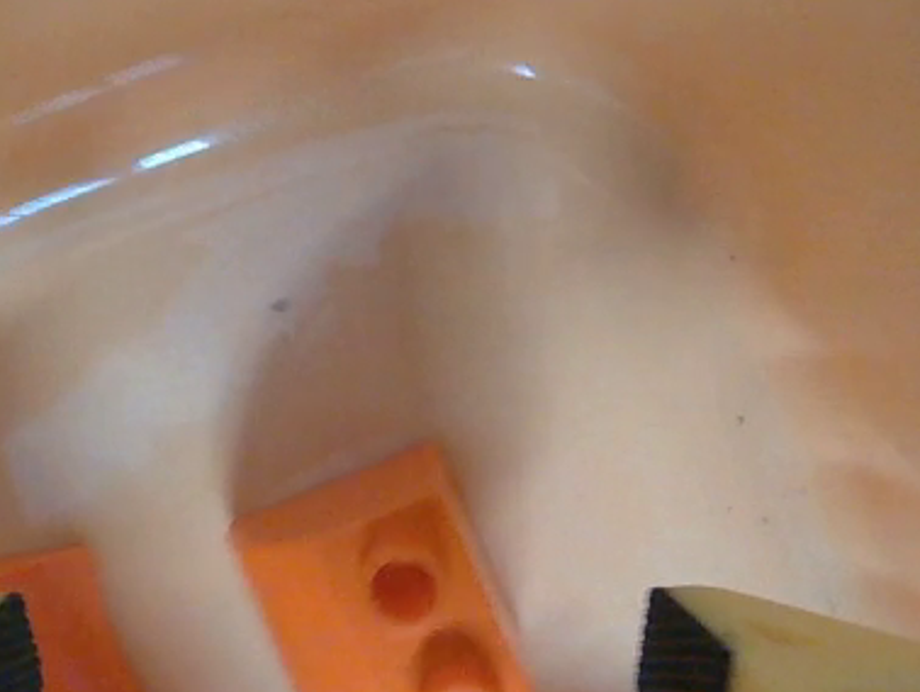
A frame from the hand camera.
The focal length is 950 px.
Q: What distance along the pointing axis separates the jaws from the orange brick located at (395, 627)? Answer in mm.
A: approx. 11 millimeters
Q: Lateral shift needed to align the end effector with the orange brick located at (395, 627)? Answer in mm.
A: right 7 millimeters
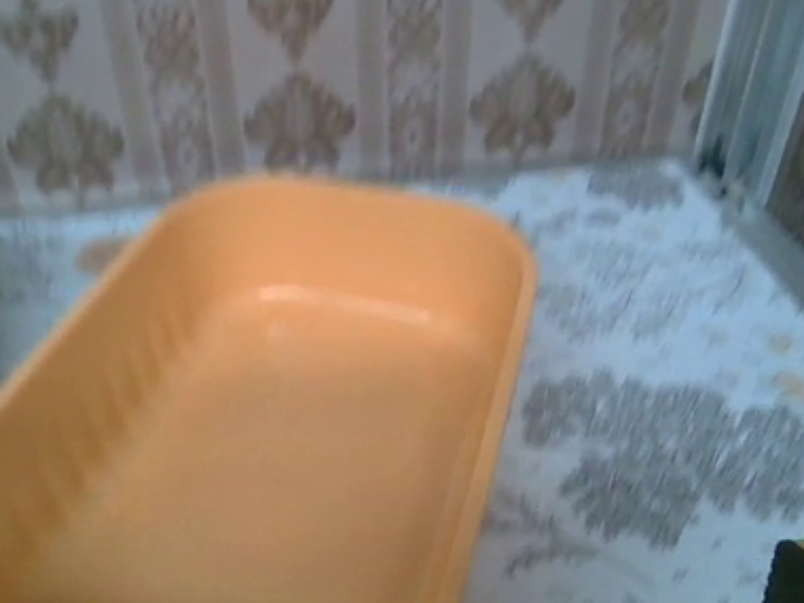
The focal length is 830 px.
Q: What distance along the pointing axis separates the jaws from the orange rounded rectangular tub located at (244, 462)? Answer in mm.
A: approx. 197 millimeters
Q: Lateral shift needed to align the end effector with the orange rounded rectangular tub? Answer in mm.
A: left 44 millimeters
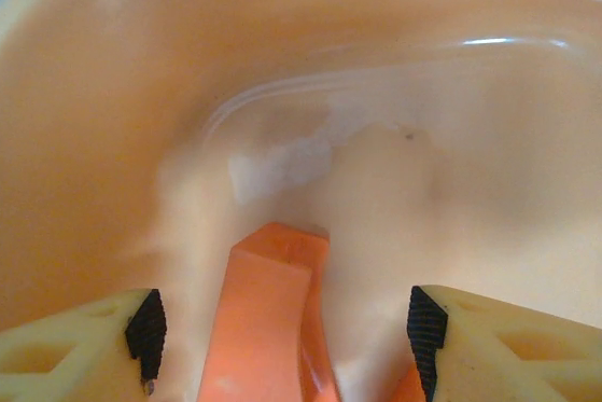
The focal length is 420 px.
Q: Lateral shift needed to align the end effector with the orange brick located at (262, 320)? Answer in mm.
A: left 6 millimeters
